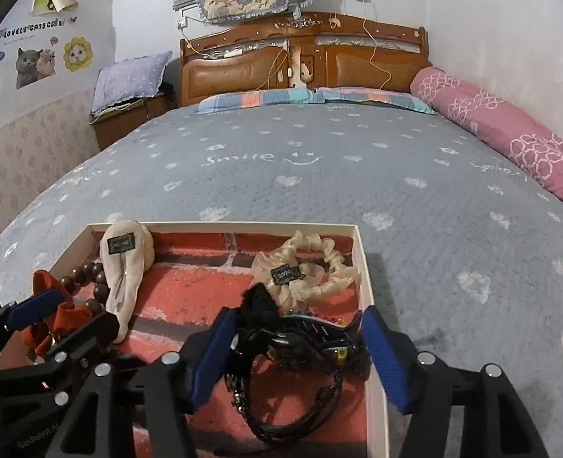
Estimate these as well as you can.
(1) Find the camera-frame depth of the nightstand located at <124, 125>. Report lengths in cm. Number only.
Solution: 141.3
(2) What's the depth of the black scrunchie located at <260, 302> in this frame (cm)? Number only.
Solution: 14.3
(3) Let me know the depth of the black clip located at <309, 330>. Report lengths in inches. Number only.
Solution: 5.3
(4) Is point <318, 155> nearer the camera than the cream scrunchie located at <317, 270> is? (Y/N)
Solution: N
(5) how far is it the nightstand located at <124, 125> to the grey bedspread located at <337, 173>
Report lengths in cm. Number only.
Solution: 173.2
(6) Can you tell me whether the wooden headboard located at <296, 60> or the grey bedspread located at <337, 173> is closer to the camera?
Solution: grey bedspread
